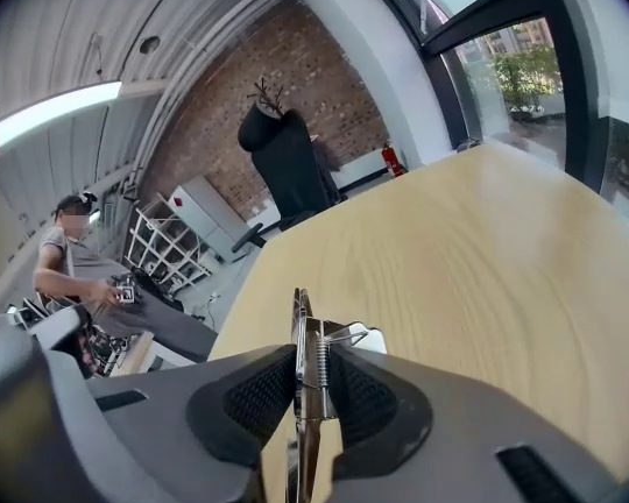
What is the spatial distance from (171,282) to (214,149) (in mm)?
3691

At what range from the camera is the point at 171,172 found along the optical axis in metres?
2.506

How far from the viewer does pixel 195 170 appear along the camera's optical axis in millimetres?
2472

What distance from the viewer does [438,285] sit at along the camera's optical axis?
0.472 ft

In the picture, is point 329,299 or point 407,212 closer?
point 329,299

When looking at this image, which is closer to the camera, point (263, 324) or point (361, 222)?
point (263, 324)

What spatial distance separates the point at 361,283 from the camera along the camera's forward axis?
20.1 cm

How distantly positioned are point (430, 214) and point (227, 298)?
2440mm

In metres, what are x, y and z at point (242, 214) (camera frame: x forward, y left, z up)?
(2.988, 1.278, 0.663)

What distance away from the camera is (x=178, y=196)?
217.1 centimetres

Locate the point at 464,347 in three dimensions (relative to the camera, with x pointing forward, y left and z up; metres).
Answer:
(0.097, -0.112, -0.070)

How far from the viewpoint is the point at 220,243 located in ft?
8.991

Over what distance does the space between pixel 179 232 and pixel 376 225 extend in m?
4.242

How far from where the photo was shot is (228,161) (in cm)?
235.6

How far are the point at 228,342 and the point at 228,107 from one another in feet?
9.182

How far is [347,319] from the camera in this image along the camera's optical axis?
0.176 metres

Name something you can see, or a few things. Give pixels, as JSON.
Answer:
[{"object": "bare tabletop", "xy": [487, 263]}, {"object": "clip", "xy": [303, 426]}]
